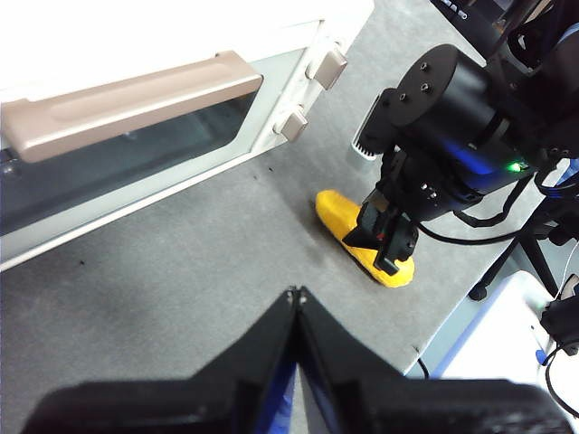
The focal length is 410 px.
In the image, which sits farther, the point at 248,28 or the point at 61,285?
the point at 61,285

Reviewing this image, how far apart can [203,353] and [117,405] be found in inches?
12.14

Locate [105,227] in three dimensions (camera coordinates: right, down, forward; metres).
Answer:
(-0.167, 0.009, 0.362)

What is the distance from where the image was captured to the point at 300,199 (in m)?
0.467

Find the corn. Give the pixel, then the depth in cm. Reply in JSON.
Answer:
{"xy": [348, 231], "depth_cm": 42.7}

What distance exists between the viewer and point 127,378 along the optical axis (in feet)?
1.026

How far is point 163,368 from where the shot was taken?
1.070ft

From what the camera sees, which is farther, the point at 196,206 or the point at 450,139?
the point at 196,206

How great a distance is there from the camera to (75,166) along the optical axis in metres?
0.255

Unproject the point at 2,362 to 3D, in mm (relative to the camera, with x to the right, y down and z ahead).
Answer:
(-205, 101, 286)

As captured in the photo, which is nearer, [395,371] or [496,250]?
[395,371]

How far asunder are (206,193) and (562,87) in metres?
0.310

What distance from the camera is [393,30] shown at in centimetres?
73.9

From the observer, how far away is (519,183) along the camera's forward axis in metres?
0.390

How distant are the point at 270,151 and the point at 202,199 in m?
0.111

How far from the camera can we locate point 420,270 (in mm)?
487

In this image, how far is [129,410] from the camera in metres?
0.052

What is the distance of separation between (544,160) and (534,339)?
12.89 inches
